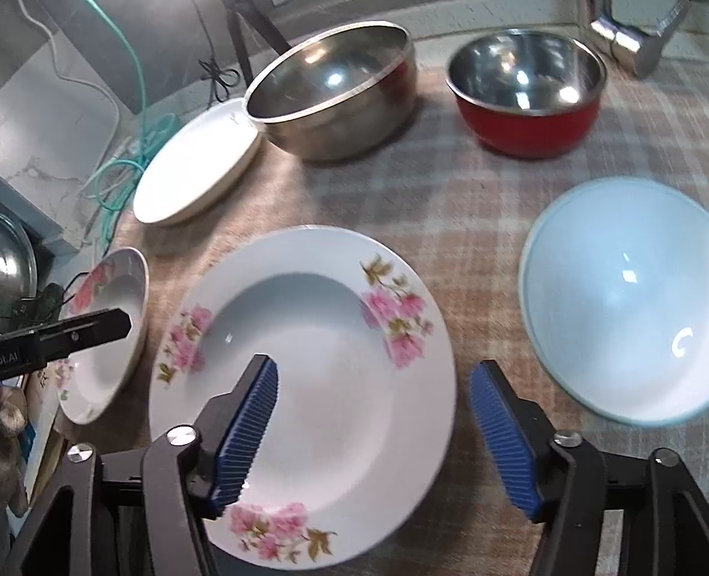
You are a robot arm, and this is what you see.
- range offset the spot at pixel (453, 2) behind the spot at pixel (304, 170): 4.7 centimetres.
- sensor-to-spot at pixel (642, 63) distance: 19.9 centimetres.
- the spot at pixel (304, 170) / the spot at pixel (642, 63) distance: 32.1 centimetres.
- less depth (the spot at pixel (417, 359) vs the spot at pixel (552, 253)): The spot at pixel (552, 253).
